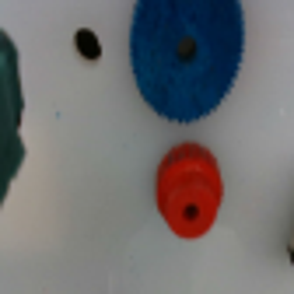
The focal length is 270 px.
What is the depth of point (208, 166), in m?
0.298
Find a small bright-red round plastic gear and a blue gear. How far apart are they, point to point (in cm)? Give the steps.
Small bright-red round plastic gear: at (194, 187), depth: about 28.6 cm
Blue gear: at (180, 89), depth: about 28.0 cm
Gap across the image: about 10.7 cm
Depth gap = 28.6 - 28.0 = 0.6 cm
Straight-line distance = sqrt(gap across the image^2 + depth gap^2) = sqrt(10.7^2 + 0.6^2) = 10.7 cm
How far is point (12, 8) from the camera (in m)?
0.295
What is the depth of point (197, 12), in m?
0.253
